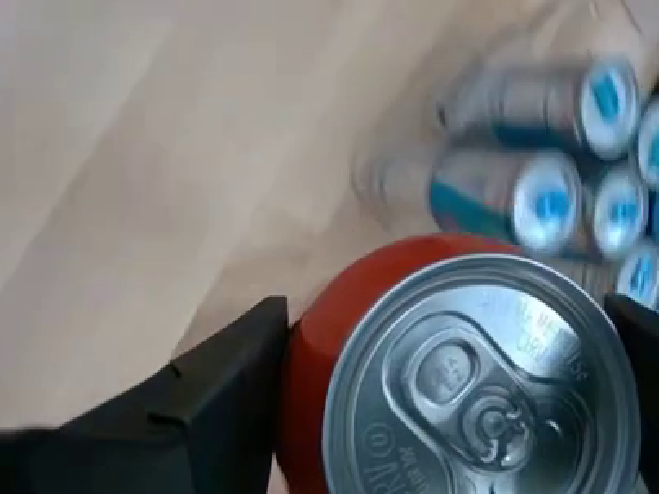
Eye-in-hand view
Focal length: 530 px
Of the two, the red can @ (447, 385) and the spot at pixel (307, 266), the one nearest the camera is the red can @ (447, 385).
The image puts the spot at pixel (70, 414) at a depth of 32 cm.
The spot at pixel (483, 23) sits 39 cm from the camera.
